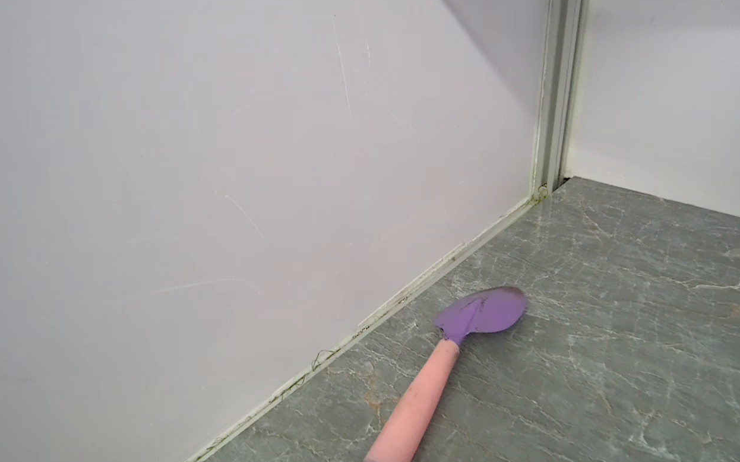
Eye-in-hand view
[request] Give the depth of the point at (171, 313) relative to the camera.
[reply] Somewhere near 11.2in.
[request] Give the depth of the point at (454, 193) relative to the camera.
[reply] Somewhere near 18.4in.
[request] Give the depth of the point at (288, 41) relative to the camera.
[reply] Somewhere near 11.5in.
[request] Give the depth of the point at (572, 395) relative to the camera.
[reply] Somewhere near 10.7in.
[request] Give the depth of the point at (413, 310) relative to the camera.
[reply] Somewhere near 14.5in.
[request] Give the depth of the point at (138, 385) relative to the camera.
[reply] Somewhere near 11.0in.
